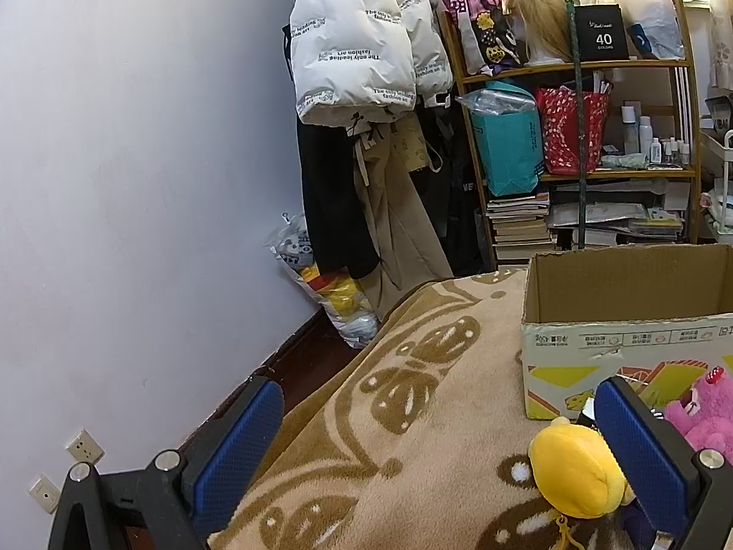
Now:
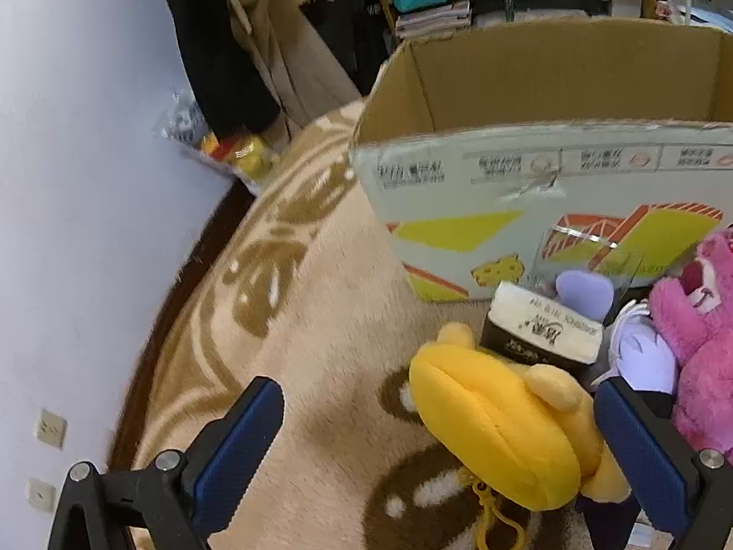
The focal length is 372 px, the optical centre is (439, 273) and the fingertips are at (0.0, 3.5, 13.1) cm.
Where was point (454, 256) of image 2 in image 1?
[559, 389]
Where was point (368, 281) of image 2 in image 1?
[490, 405]
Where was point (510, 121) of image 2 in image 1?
[601, 320]
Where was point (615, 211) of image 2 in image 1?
[647, 366]
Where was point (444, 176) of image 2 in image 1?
[567, 344]
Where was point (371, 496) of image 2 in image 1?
[485, 530]
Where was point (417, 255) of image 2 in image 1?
[539, 387]
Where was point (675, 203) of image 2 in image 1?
[679, 361]
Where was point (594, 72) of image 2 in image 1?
[644, 281]
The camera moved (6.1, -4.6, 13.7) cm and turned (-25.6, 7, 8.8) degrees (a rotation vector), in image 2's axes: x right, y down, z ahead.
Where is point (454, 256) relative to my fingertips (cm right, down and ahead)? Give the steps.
In image 1: (559, 389)
Lens distortion: too large to triangulate
Depth by eye ≈ 18.3 cm
Right of the camera = (x − centre x) × depth / focal length = (454 − 439) × 18.3 / 372 = 0.7 cm
Down from the camera = (y − centre y) × depth / focal length = (256 − 273) × 18.3 / 372 = -0.8 cm
From the fingertips = (right, down, depth) − fingertips = (0.7, -0.8, 18.3) − (0.0, 3.5, 13.1) = (0.7, -4.3, 5.2) cm
If I closed now, would that point be between the fingertips? no
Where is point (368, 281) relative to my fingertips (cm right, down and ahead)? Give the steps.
In image 1: (490, 405)
Lens distortion: too large to triangulate
Depth by eye ≈ 24.7 cm
Right of the camera = (x − centre x) × depth / focal length = (368 − 439) × 24.7 / 372 = -4.7 cm
Down from the camera = (y − centre y) × depth / focal length = (281 − 273) × 24.7 / 372 = 0.5 cm
From the fingertips = (right, down, depth) − fingertips = (-4.7, 0.5, 24.7) − (0.0, 3.5, 13.1) = (-4.7, -3.0, 11.6) cm
If I closed now, would that point be between the fingertips? no
